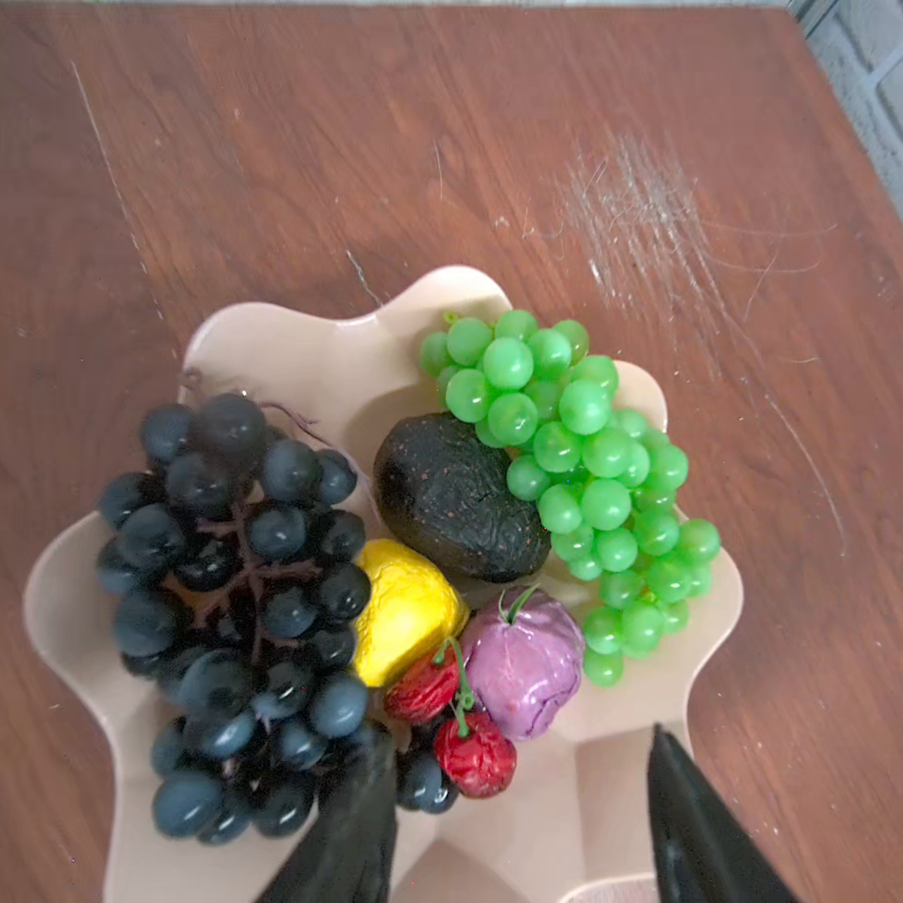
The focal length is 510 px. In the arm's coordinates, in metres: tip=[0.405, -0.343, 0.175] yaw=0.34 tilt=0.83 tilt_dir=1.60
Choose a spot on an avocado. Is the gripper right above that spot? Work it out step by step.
Avocado: pixel (450, 509)
Going straight down, the gripper lands at: (435, 704)
Offset right in the image ≈ 0.002 m
Offset up in the image ≈ 0.067 m
Image right, in the arm's axes = (cos(yaw), sin(yaw)) = (cos(0.34), sin(0.34)) = (0.943, 0.333)
Image up, in the arm's axes = (-sin(yaw), cos(yaw)) = (-0.333, 0.943)
Move = offset right * image right + offset up * image up = 0.002 * (0.943, 0.333) + 0.067 * (-0.333, 0.943) = (-0.020, 0.064) m
New position = tip + move = (0.405, -0.343) + (-0.020, 0.064) = (0.385, -0.279) m
Length of the move = sqrt((-0.020)^2 + 0.064^2) = 0.067 m
Lined up (within 0.02 m)? 0.067 >= 0.02, so no
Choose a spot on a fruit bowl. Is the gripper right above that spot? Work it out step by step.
Fruit bowl: pixel (550, 841)
Going straight down, the gripper lands at: (435, 704)
Offset right in the image ≈ 0.051 m
Offset up in the image ≈ -0.050 m
Image right, in the arm's axes = (cos(yaw), sin(yaw)) = (cos(0.34), sin(0.34)) = (0.943, 0.333)
Image up, in the arm's axes = (-sin(yaw), cos(yaw)) = (-0.333, 0.943)
Move = offset right * image right + offset up * image up = 0.051 * (0.943, 0.333) + (-0.050) * (-0.333, 0.943) = (0.065, -0.030) m
New position = tip + move = (0.405, -0.343) + (0.065, -0.030) = (0.470, -0.373) m
Length of the move = sqrt(0.065^2 + (-0.030)^2) = 0.072 m
Lined up (within 0.02 m)? 0.072 >= 0.02, so no
